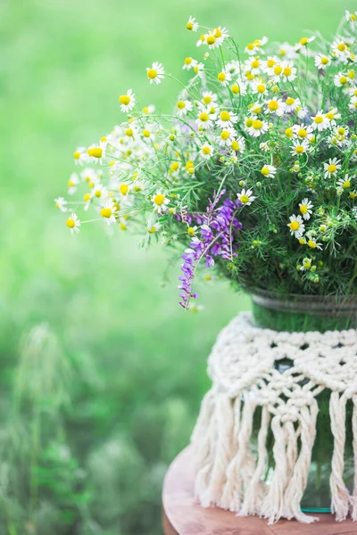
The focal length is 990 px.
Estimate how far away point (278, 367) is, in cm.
95.0
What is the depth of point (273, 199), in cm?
88.9
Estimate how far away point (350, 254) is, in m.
0.91
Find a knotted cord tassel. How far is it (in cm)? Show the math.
Pixel: (338, 457)
Endpoints: (336, 392), (339, 521)
Span in pixels = √((339 - 336)² + (521 - 392)²) = 129 px
Real span ≈ 12.0 cm
Distance = focal length × real span / span in pixels = 990 × 12.0 / 129 = 92.1 cm
